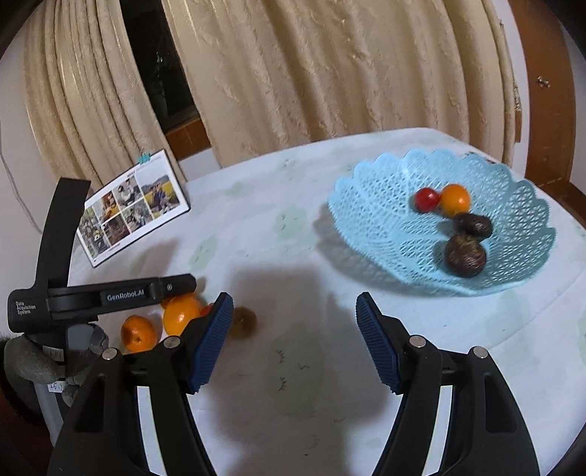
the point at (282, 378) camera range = 142 mm
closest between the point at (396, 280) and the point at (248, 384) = the point at (248, 384)
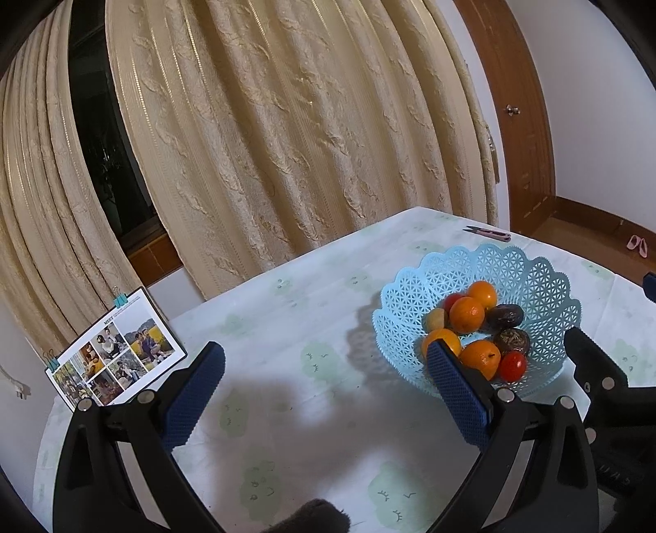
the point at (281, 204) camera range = 705 mm
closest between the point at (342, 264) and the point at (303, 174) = the point at (342, 264)
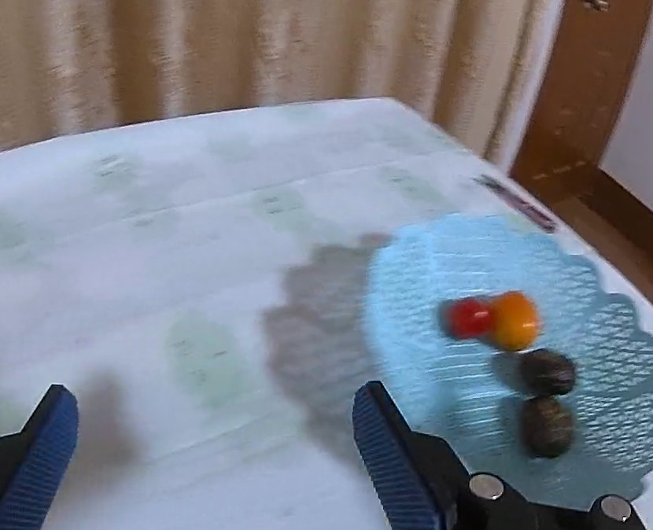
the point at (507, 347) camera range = 309 mm
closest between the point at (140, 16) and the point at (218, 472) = the point at (218, 472)
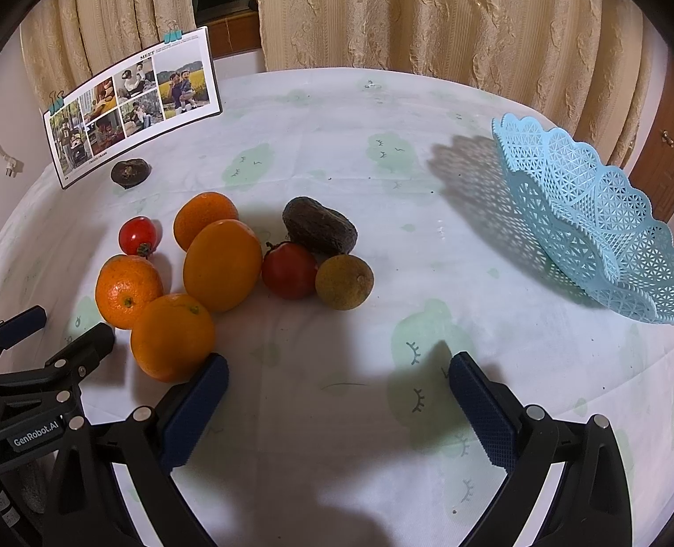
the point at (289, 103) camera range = 303 mm
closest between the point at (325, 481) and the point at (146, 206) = the point at (325, 481)
